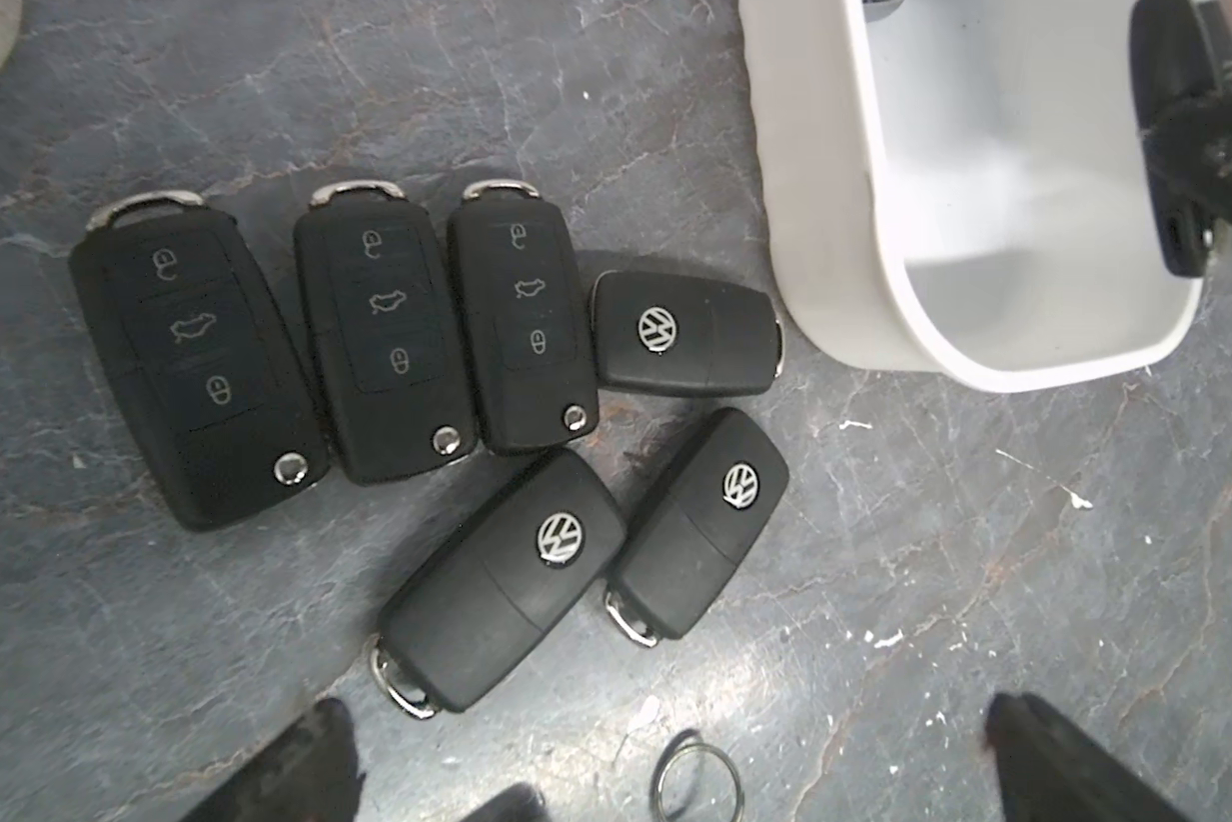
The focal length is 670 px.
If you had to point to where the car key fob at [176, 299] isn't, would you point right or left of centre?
Right.
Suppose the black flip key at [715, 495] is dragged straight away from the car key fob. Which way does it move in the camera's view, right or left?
Right.
